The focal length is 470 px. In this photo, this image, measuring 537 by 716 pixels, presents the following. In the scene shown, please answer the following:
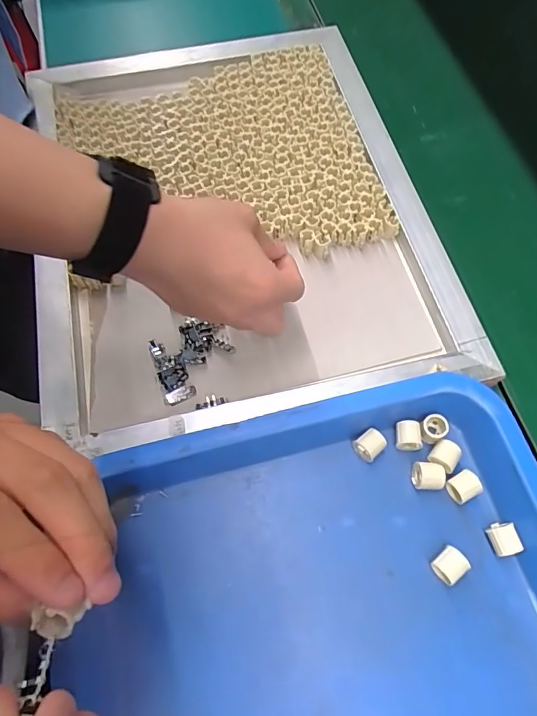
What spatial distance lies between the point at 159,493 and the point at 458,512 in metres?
0.224

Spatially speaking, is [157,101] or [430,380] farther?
[157,101]

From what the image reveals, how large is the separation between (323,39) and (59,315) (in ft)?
1.484

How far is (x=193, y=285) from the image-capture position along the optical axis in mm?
294

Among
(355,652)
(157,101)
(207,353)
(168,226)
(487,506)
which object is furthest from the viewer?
(157,101)

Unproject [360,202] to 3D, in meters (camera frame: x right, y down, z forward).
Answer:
(0.088, -0.149, 0.448)

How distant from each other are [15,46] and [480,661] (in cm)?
69.7

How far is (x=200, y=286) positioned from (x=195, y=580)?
0.681 ft

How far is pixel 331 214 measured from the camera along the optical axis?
1.458ft

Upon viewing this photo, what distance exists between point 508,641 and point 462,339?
220 mm

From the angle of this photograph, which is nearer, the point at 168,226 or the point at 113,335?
the point at 168,226

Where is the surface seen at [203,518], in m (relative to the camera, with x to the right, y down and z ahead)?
(-0.048, 0.119, 0.345)

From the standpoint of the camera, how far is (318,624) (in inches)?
12.64

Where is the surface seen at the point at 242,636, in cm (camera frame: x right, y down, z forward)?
(-1.8, 19.3, 32.2)

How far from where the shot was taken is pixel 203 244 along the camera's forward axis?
28.8 cm

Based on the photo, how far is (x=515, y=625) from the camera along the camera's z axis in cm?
31.9

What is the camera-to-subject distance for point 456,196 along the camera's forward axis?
0.481m

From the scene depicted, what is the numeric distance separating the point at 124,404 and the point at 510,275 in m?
0.377

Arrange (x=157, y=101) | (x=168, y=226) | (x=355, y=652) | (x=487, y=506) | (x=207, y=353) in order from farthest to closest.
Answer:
1. (x=157, y=101)
2. (x=207, y=353)
3. (x=487, y=506)
4. (x=355, y=652)
5. (x=168, y=226)

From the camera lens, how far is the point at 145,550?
33.5 centimetres

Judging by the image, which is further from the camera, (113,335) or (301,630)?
(113,335)

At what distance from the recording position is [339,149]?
477 millimetres

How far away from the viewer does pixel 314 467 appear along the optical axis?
1.180 ft
